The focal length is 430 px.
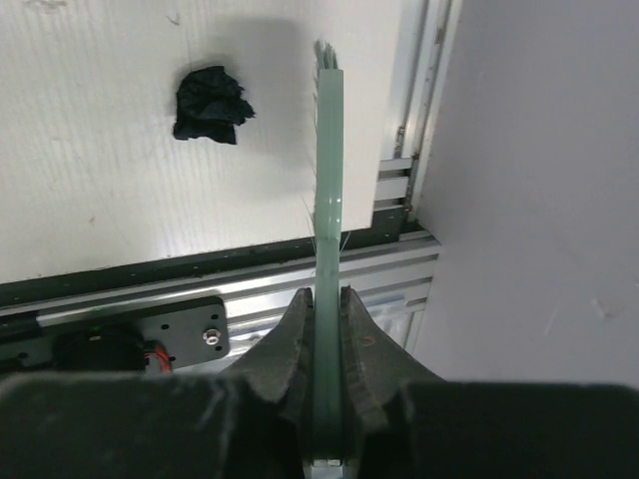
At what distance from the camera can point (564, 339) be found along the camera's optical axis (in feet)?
0.941

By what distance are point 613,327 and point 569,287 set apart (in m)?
0.035

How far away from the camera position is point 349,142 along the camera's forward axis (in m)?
0.313

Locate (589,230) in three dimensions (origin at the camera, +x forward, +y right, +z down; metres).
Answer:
(0.259, 0.167, -0.006)

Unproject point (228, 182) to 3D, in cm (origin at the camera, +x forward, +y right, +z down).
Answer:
(30.2, -6.3, -4.0)

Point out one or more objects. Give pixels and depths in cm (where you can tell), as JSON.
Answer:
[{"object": "green hand brush", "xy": [328, 180]}, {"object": "grey wall", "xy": [607, 200], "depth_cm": 24.6}]

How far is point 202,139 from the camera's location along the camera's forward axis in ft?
0.918

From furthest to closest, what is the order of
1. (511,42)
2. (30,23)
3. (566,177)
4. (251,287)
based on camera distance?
(251,287), (511,42), (566,177), (30,23)

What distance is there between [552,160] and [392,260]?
6.20 inches

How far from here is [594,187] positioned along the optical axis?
252 mm

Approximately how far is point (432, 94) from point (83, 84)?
242 millimetres

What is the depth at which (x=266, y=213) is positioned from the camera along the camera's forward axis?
32.5 centimetres

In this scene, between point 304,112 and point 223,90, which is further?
point 304,112

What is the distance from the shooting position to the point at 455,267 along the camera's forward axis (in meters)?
0.378

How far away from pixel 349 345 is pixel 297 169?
0.774 feet

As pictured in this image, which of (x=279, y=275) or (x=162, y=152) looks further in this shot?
(x=279, y=275)

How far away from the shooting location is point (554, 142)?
0.890 ft

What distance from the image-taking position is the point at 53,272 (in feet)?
0.974
